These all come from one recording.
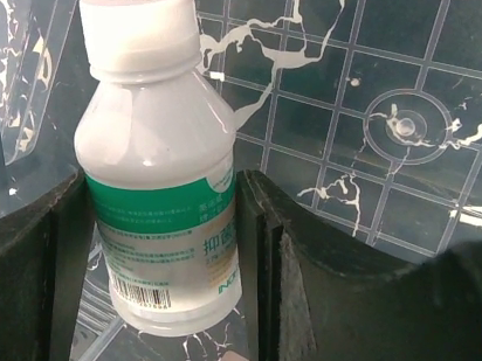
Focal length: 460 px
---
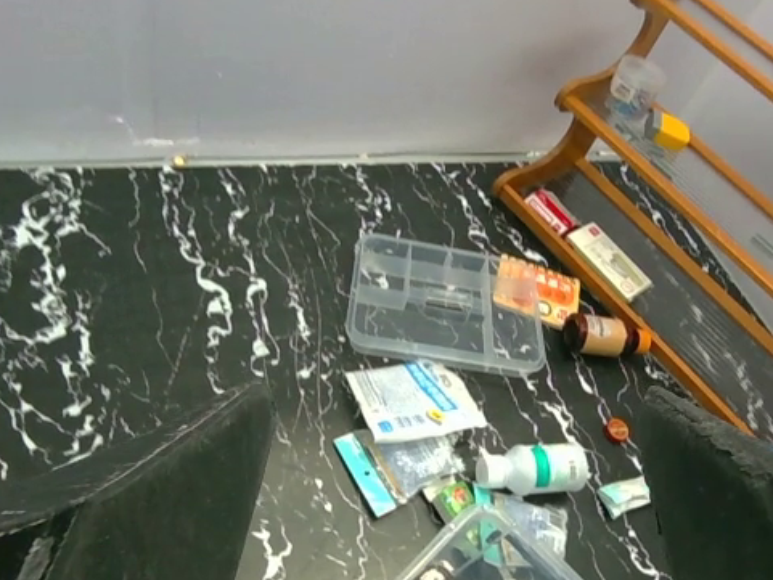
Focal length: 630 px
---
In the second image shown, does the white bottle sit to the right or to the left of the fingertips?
Right.
